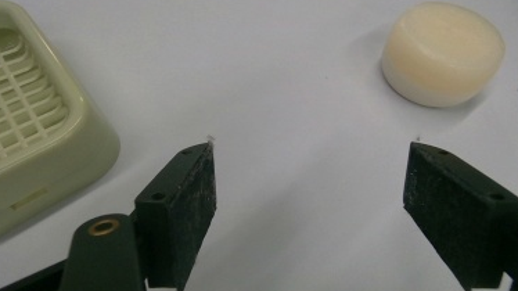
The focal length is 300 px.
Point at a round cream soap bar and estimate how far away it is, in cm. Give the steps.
Location: (443, 51)
Endpoints: (389, 33), (491, 77)
Size in the image = sqrt((491 - 389)^2 + (77 - 33)^2) = 111 px
Real size ≈ 6.2 cm
Distance from the camera = focal length * real size / size in the image = 300 * 6.2 / 111 = 16.8 cm
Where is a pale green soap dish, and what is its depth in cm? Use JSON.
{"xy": [28, 133], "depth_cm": 14.4}
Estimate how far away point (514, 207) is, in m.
0.066
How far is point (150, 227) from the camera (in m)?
0.068
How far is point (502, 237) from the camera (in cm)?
6.7
